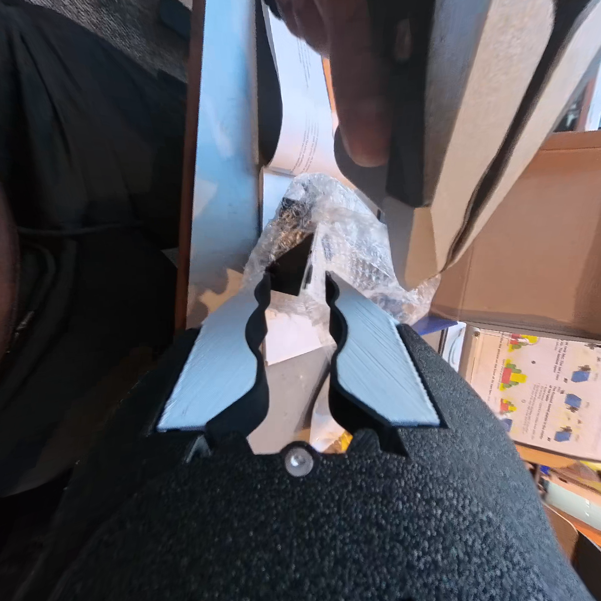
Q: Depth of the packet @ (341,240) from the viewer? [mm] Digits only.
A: 147
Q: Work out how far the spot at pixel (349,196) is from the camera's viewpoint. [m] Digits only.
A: 0.149
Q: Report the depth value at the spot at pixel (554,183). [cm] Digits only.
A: 42.1
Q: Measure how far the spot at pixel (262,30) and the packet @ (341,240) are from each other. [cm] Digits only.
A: 21.1
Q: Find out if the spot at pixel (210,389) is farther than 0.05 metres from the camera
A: Yes.
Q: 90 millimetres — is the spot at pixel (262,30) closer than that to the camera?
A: No.
